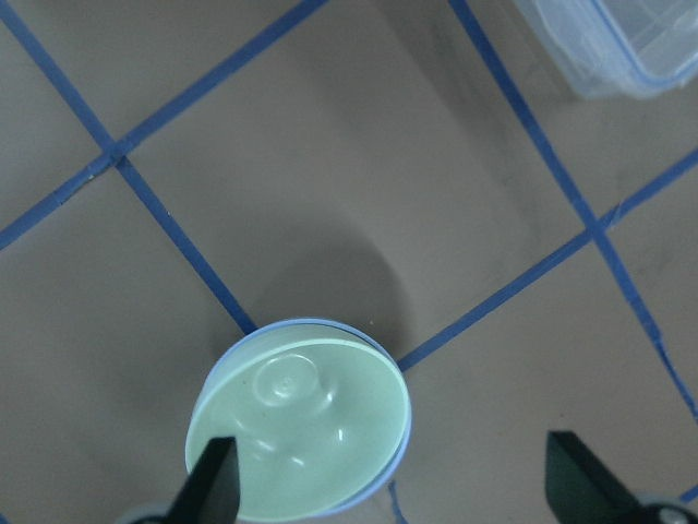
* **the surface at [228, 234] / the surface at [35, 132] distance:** 14 centimeters
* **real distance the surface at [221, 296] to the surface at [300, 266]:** 6 centimeters
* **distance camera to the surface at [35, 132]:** 33 centimeters
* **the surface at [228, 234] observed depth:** 35 centimeters
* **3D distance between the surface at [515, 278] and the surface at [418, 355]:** 9 centimeters
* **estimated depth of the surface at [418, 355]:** 38 centimeters
